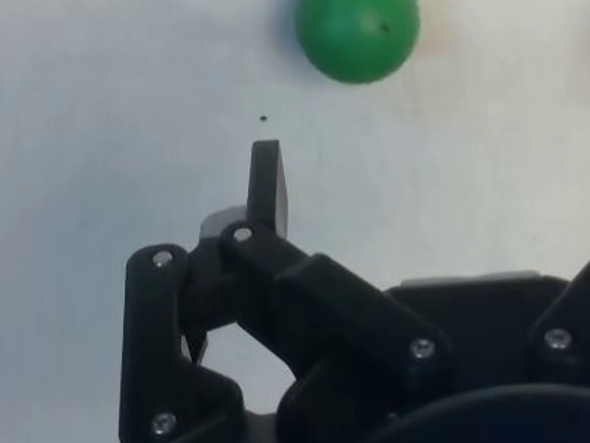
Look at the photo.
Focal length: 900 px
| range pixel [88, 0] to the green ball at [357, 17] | 105mm |
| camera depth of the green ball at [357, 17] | 304mm |
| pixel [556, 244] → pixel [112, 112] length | 199mm |
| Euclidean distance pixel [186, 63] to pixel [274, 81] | 34mm |
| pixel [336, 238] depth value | 399mm |
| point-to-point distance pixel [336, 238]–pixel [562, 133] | 105mm |
